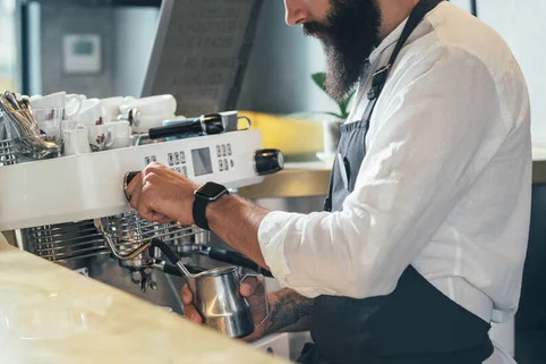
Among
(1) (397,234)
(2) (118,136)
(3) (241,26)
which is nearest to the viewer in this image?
(1) (397,234)

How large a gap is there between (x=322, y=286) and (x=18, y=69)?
289 centimetres

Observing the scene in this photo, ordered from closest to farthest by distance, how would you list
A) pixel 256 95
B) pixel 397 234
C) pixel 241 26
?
1. pixel 397 234
2. pixel 241 26
3. pixel 256 95

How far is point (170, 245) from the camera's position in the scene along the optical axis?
1985mm

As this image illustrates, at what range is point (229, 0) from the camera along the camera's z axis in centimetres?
312

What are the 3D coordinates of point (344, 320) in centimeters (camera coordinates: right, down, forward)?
(12, 23, 171)

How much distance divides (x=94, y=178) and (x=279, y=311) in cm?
53

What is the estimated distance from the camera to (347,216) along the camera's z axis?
1.52 metres

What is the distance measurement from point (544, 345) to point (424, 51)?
1.69m

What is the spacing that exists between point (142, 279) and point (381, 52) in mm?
603

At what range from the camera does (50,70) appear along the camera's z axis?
4031 mm

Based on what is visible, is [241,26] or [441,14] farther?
[241,26]

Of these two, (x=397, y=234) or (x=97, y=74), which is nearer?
(x=397, y=234)

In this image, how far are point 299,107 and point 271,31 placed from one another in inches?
12.5

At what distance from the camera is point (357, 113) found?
72.4 inches

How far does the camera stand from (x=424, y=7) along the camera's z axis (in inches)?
68.4

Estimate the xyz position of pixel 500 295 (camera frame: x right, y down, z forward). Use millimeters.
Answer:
(375, 187, 1669)

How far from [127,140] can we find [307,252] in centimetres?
45

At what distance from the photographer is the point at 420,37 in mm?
1668

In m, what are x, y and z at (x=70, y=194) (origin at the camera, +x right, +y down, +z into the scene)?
(-0.33, 0.02, 1.63)

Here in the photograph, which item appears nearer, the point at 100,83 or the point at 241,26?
the point at 241,26

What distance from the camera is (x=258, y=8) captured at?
3223 mm

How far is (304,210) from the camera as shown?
2.91 meters
